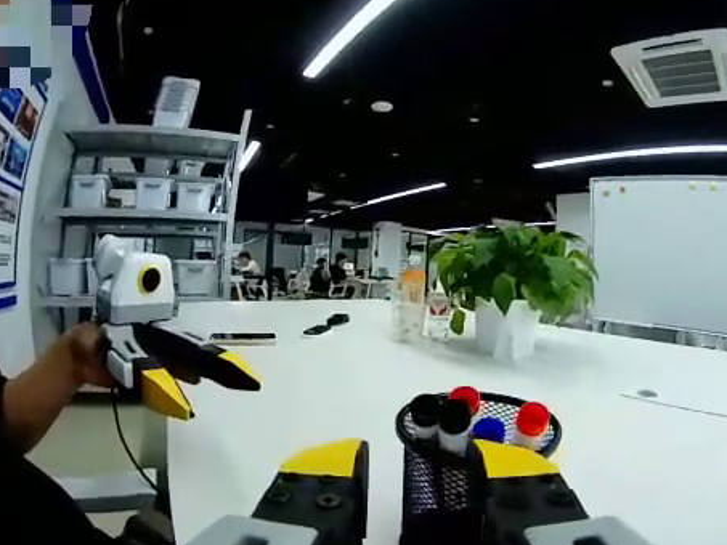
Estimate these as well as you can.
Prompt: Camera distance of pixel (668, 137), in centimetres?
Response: I'd estimate 224 centimetres.

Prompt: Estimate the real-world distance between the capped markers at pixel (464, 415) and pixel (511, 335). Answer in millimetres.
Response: 591 millimetres or so.

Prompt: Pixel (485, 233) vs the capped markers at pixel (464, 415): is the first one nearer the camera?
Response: no

